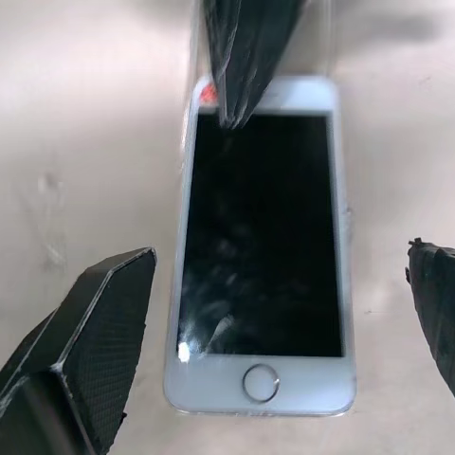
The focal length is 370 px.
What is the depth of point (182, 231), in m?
0.113
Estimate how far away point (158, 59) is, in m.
0.144
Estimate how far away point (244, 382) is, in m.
0.101
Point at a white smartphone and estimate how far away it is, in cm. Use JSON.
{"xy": [260, 343], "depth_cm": 10.4}
